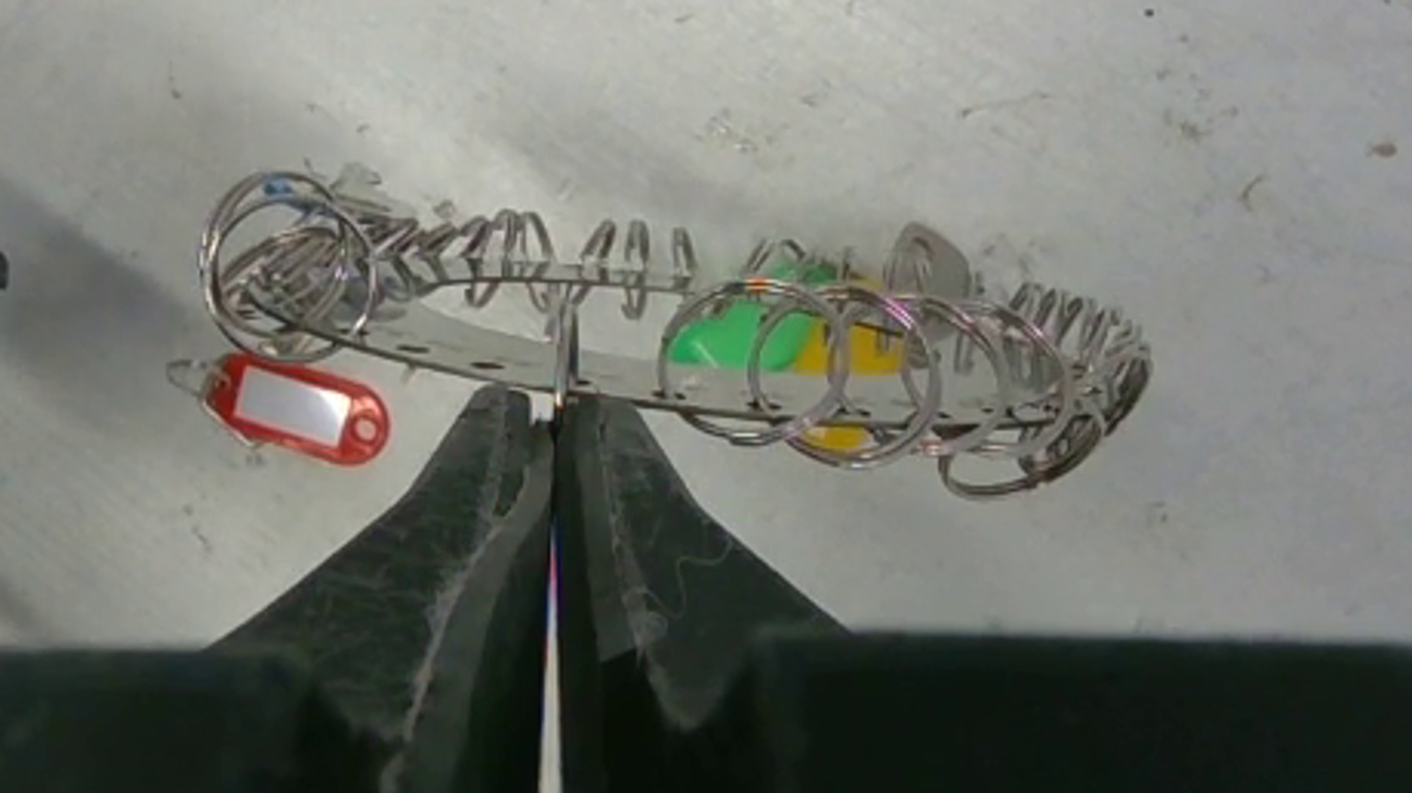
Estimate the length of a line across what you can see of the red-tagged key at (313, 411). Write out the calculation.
Real span ≈ 5.0 cm
Endpoints: (211, 384), (386, 431)
Span in the image = √((386 − 211)² + (431 − 384)²) = 181 px
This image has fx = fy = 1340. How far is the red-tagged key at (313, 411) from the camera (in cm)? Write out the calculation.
Depth = focal length × real span ÷ span in the image = 1340 × 5.0 ÷ 181 = 37.0 cm
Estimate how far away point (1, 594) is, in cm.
38.3
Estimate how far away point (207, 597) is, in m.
0.369
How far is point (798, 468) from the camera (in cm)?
33.2
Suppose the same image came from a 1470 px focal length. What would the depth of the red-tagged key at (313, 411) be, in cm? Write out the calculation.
Depth = focal length × real span ÷ span in the image = 1470 × 5.0 ÷ 181 = 40.6 cm
